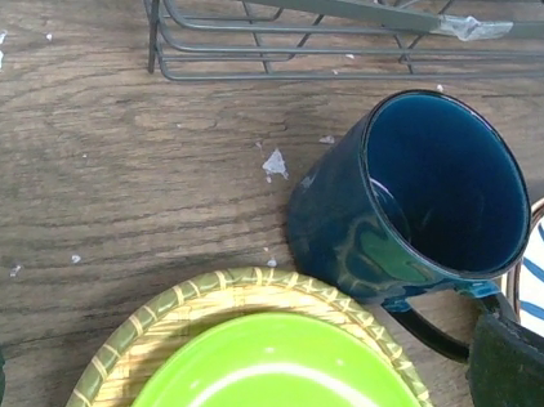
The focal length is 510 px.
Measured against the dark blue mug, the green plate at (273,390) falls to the left in the image.
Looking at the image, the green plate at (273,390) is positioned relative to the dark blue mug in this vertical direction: down.
